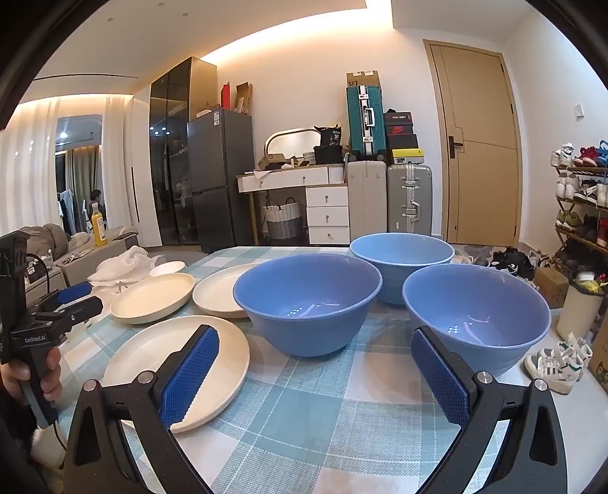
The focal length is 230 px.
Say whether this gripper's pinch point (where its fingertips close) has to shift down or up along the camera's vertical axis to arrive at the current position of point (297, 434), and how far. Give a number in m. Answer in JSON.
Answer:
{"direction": "down", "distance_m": 0.131}

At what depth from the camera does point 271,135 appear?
239.4 centimetres

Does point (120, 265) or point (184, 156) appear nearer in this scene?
point (120, 265)

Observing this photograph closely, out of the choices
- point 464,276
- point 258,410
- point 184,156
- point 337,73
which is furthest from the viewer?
point 184,156

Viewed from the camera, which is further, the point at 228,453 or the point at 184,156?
the point at 184,156

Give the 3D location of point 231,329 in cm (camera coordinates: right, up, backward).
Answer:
(-12.3, -9.7, -31.8)

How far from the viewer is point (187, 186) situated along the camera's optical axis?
2.605 metres

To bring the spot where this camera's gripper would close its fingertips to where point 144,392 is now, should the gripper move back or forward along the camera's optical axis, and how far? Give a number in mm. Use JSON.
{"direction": "back", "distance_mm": 77}

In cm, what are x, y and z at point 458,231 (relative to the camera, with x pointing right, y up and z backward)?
(165.5, 37.2, -230.8)

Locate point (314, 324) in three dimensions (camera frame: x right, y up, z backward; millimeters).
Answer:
(0, -58, -218)

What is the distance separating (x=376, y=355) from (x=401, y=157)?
201.1 cm

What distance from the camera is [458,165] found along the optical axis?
2035 mm

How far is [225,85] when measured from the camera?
2.162 m

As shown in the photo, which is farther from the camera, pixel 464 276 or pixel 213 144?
pixel 213 144

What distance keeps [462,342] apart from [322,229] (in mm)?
2118

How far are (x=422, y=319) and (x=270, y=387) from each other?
0.186 meters

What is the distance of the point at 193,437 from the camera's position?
0.546 feet

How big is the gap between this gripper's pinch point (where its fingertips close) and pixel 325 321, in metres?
0.091

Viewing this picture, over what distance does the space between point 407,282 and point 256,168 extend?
274.9 cm

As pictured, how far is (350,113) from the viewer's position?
5.793ft

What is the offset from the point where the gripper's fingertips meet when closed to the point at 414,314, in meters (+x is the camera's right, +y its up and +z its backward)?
(0.093, -0.011, -0.073)

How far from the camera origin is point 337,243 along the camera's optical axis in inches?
87.73

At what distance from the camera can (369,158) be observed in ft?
6.185

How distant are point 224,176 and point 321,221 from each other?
1158mm

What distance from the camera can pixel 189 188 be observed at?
2602 millimetres

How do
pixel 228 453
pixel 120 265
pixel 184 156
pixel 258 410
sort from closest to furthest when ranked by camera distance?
pixel 228 453 → pixel 258 410 → pixel 120 265 → pixel 184 156

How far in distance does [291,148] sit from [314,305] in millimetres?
2450
